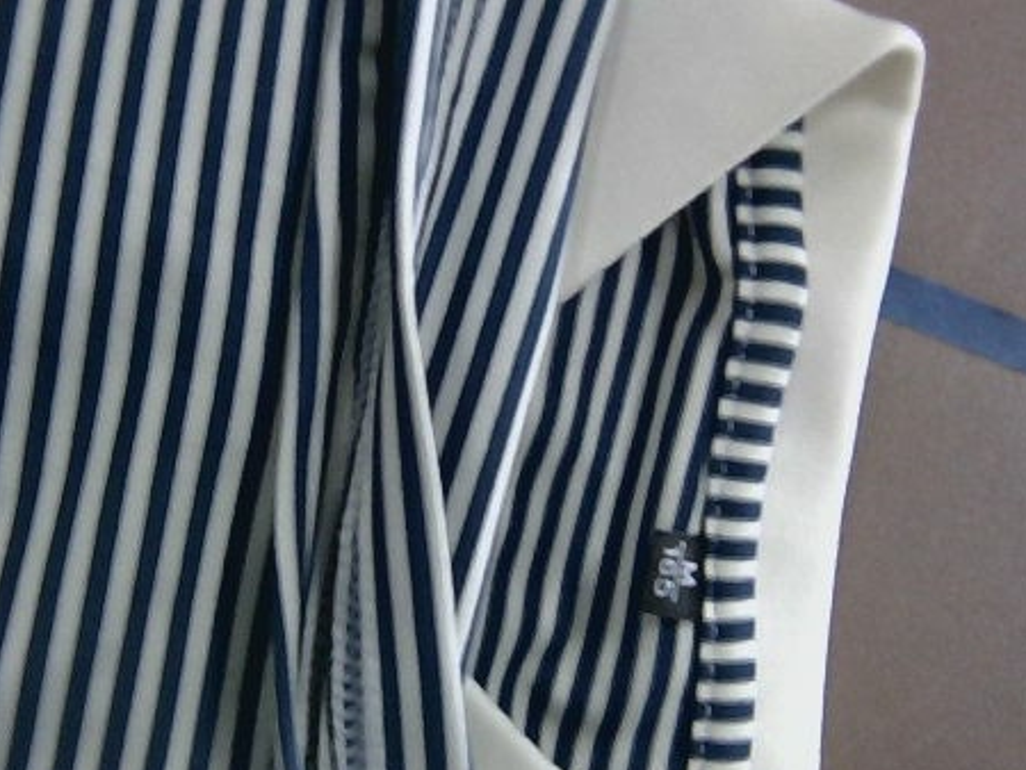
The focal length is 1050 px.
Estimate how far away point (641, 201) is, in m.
0.162
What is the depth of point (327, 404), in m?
0.158
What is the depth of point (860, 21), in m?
0.162
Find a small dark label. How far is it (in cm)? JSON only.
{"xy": [673, 561], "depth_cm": 17.2}
